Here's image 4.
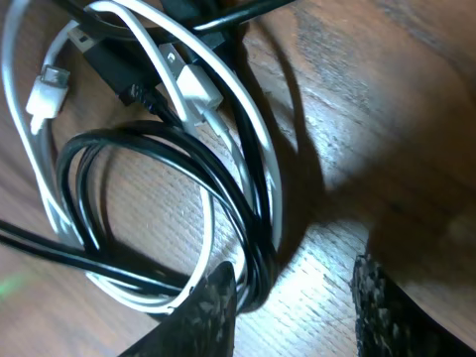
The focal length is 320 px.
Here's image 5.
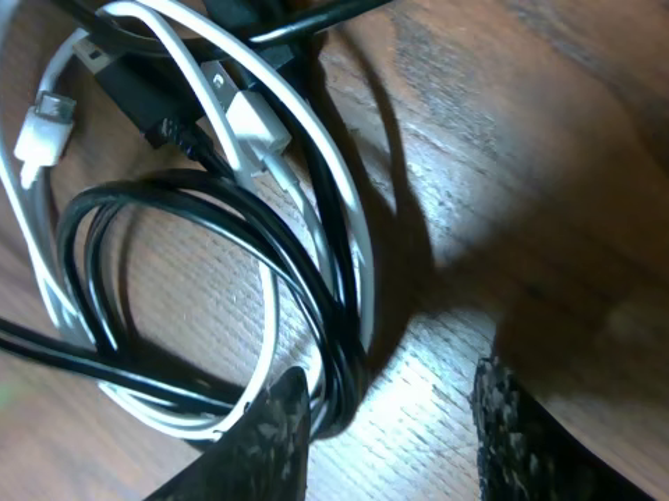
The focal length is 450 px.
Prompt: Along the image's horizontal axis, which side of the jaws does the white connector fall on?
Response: Left

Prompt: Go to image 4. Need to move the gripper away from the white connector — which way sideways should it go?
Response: Right

